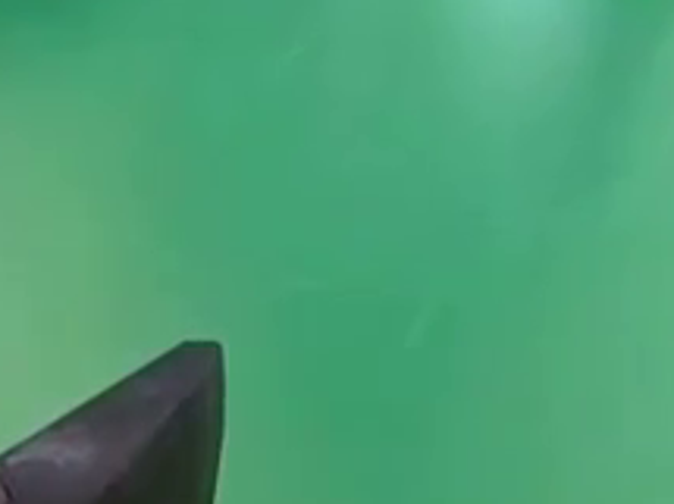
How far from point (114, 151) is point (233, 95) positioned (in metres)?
0.042

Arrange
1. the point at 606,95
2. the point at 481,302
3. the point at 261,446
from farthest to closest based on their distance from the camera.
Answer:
the point at 606,95, the point at 481,302, the point at 261,446

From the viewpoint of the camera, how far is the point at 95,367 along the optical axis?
0.246 meters

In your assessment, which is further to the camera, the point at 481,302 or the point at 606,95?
the point at 606,95

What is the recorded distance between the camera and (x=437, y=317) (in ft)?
0.890

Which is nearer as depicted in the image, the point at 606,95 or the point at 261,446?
the point at 261,446

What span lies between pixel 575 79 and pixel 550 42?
19 mm

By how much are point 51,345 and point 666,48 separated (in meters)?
0.235

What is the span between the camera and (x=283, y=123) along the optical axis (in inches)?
11.93

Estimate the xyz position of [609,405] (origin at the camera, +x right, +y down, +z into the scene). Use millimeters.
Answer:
(71, 40, 264)

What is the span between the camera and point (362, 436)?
9.72 inches

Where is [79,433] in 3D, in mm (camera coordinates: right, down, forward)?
(-21, 15, 83)

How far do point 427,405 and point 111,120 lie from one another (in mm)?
122

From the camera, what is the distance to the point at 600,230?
300mm

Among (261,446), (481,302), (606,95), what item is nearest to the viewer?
(261,446)

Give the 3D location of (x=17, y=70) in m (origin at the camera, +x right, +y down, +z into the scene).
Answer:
(-0.094, -0.054, 0.298)

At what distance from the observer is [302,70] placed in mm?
318

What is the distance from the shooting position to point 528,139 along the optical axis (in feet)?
1.040

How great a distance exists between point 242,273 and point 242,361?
2.6cm

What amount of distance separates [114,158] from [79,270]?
0.129 feet

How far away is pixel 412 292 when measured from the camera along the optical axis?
27.5cm

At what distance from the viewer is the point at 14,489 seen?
0.239ft
